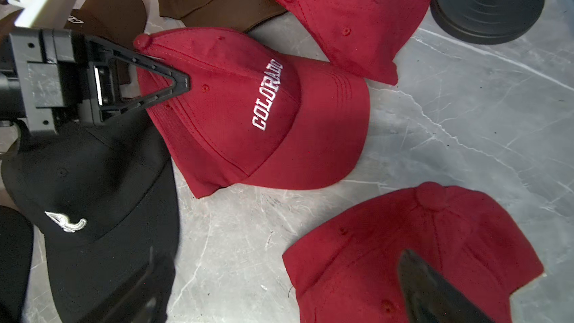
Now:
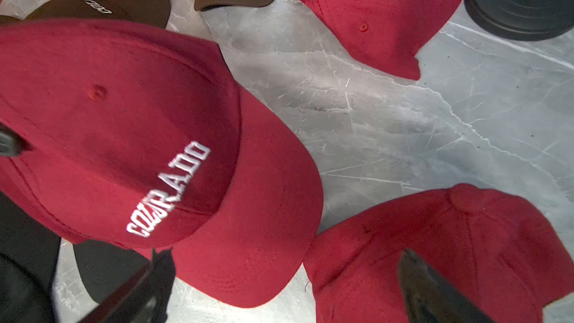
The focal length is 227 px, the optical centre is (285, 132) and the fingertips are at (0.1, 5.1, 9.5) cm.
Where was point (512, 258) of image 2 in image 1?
[477, 250]
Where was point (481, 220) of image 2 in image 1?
[445, 216]
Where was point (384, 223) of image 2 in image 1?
[359, 224]
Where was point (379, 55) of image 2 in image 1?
[361, 59]
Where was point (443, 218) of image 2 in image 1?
[411, 216]
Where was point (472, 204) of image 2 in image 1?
[437, 201]
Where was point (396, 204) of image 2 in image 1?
[370, 205]
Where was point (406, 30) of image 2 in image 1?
[385, 35]
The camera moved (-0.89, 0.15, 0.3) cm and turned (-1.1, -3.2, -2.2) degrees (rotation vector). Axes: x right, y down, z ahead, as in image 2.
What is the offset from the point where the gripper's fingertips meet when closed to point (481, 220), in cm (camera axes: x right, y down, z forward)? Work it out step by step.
Match in image 1: (445, 216)
Lens distortion: small
Corrected for the turn = (445, 216) rotated by (1.1, 3.2, 2.2) degrees = (460, 221)
Disparity in x = 460 - 481 = -21 px
Pixels from centre = 460 - 285 = 175 px
Depth = (focal length * move right - pixels from centre * move ahead) / disparity = (227 * (-0.89) - 175 * 0.3) / (-21) = (-202.03 - 52.5) / (-21) = -254.53 / (-21) = 12.1 cm
Right of the camera ~ 10.5 cm
Down from the camera ~ 4.4 cm
From the fingertips = (right, down, depth) - fingertips = (10.5, 4.4, 12.1) - (0.1, 5.1, 9.5) = (10.4, -0.7, 2.6) cm
Between the fingers? no
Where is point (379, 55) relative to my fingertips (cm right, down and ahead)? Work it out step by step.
Match in image 1: (361, 59)
Lens distortion: small
Corrected for the turn = (361, 59) rotated by (1.1, 3.2, 2.2) degrees = (379, 56)
Disparity in y = 56 - 55 = 1 px, too small to triangulate
Depth ~ 23.3 cm
Right of the camera ~ 9.6 cm
Down from the camera ~ -7.4 cm
From the fingertips = (right, down, depth) - fingertips = (9.6, -7.4, 23.3) - (0.1, 5.1, 9.5) = (9.5, -12.5, 13.8) cm
Between the fingers? no
